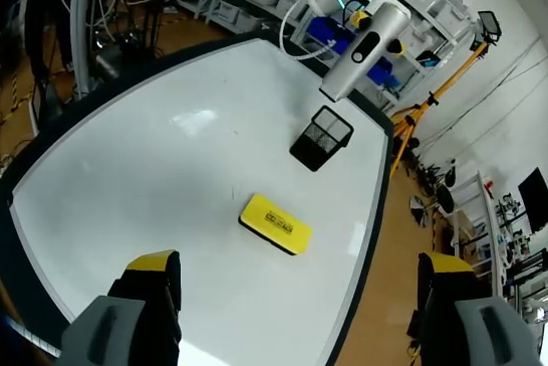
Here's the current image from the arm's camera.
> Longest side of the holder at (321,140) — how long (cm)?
12 cm
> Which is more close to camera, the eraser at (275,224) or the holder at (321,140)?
the eraser
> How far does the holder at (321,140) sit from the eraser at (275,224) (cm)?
17 cm
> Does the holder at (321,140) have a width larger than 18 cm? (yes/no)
no
